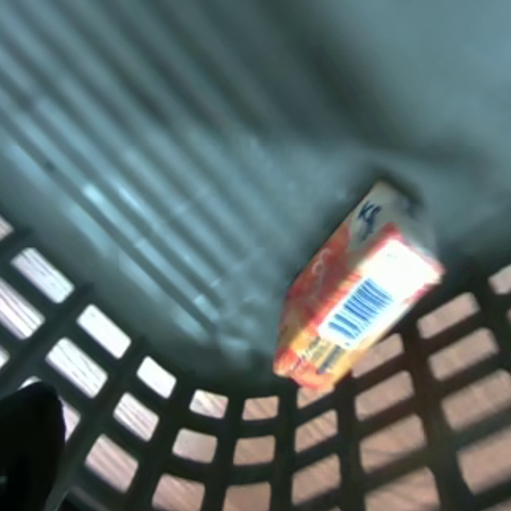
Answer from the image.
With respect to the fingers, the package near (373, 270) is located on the right.
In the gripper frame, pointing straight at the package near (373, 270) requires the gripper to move down.
